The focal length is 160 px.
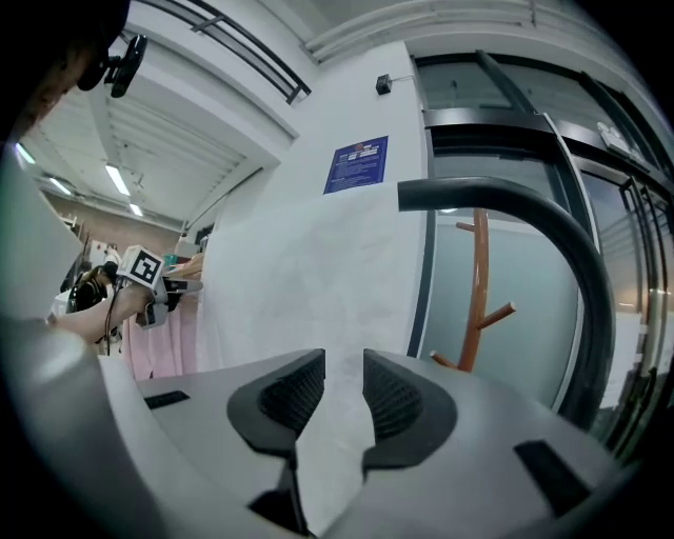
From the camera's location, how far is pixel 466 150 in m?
0.739

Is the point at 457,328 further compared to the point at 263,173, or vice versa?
the point at 263,173

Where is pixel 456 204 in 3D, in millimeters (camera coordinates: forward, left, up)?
(93, -80, 47)

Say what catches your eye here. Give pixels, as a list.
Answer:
- cloth [315, 275]

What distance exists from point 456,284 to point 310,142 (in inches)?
50.10

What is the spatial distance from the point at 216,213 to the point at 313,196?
2720 millimetres

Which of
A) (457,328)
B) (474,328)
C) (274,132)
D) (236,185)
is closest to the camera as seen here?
(474,328)

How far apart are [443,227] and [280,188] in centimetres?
105.0

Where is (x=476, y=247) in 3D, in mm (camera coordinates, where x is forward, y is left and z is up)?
(286, -292, 53)

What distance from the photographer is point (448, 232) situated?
0.735 metres

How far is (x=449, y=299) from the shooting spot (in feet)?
2.227

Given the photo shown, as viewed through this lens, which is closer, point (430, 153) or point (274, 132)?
point (430, 153)

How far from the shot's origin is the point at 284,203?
90.2 cm

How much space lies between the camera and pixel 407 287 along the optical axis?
46.3cm

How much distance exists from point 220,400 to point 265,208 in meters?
1.229

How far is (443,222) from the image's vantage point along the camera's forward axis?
754 mm

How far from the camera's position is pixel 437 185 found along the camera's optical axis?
9.4 cm

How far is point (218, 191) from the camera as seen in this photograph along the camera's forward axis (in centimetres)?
188.8
